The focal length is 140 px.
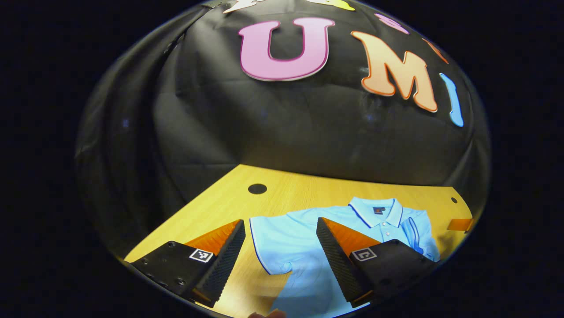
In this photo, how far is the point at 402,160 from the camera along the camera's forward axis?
1.086 feet

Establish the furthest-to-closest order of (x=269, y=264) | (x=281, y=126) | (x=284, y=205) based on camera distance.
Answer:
1. (x=281, y=126)
2. (x=284, y=205)
3. (x=269, y=264)

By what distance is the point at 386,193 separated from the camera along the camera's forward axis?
33.5 cm

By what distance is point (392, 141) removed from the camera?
12.52 inches

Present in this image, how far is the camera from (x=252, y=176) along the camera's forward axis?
0.42 m

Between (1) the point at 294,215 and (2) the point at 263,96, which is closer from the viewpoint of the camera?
(1) the point at 294,215

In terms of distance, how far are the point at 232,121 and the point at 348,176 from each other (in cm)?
41.4

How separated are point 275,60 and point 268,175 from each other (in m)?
0.39

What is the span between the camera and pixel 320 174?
427 mm

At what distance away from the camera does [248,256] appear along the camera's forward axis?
0.17 metres

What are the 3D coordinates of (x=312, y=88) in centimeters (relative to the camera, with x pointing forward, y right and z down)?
(31.6, 8.0, -21.4)

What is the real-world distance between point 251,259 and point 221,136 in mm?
411

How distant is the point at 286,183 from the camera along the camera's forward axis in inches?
15.58

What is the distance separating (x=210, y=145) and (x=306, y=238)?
434mm

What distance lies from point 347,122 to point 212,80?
44.6cm

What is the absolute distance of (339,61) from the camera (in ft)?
0.86

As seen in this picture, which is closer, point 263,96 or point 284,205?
point 284,205

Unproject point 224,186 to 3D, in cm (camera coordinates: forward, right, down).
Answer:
(35.9, -15.9, 7.9)

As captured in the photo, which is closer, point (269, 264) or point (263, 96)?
point (269, 264)

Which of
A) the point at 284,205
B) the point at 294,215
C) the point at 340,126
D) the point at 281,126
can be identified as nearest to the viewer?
the point at 294,215

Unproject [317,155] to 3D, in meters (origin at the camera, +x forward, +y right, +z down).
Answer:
(0.400, 0.103, -0.020)

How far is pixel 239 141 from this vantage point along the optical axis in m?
0.43

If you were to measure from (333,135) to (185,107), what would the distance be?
1.689ft
